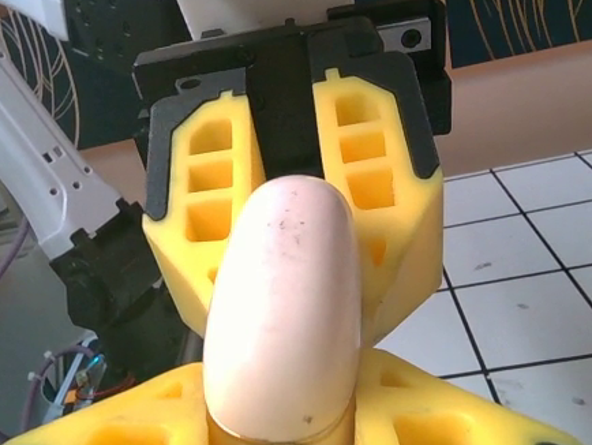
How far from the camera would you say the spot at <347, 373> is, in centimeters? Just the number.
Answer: 7.5
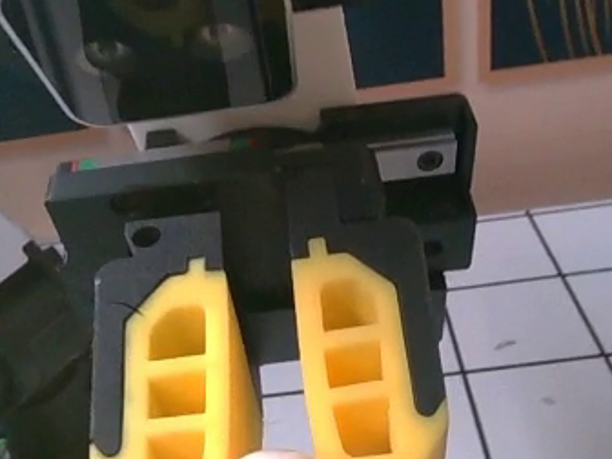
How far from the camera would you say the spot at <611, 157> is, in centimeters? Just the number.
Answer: 74.0
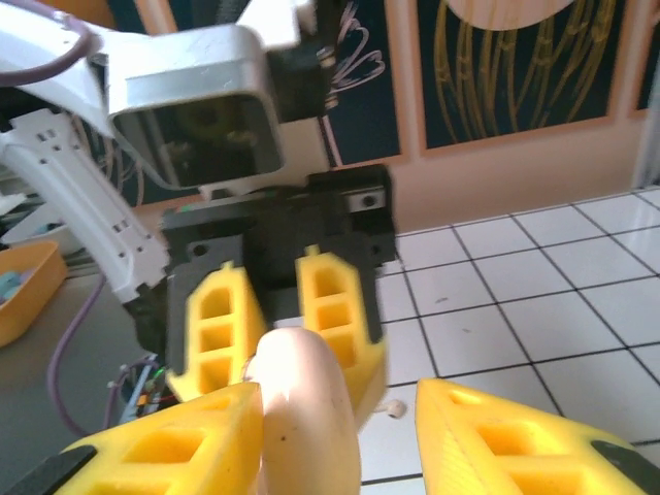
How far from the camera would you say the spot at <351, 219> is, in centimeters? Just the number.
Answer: 17.1
